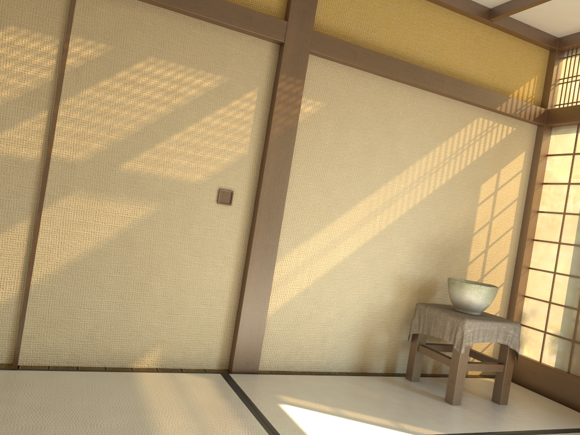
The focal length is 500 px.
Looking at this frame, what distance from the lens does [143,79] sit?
306cm

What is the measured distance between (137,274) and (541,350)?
10.9 feet

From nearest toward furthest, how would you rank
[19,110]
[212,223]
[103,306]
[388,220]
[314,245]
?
[19,110]
[103,306]
[212,223]
[314,245]
[388,220]

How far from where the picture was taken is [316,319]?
144 inches

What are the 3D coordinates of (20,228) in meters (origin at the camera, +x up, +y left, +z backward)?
(-0.06, 1.54, -2.87)

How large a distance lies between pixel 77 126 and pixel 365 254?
216 centimetres

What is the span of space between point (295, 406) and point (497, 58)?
10.6 ft

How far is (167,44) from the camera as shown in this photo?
311 centimetres

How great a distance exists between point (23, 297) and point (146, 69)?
1.53 m

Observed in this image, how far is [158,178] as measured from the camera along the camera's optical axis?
3.14 m

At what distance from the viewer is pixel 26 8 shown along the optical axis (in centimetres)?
281

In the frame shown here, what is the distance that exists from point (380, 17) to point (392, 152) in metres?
1.00

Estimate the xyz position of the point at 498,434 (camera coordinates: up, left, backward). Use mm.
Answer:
(-1289, -1235, -2981)

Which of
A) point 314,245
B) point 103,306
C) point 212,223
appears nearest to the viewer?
point 103,306

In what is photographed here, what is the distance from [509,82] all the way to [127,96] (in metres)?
3.13

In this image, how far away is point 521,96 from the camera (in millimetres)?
4334

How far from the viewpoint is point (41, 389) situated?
2585mm

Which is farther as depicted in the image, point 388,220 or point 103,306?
point 388,220

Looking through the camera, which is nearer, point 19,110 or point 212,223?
point 19,110

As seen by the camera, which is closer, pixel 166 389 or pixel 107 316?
pixel 166 389

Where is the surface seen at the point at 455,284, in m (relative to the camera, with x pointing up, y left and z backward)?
(-0.48, -1.19, -3.62)

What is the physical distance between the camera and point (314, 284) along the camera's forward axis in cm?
363

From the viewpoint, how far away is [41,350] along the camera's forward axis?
2932mm
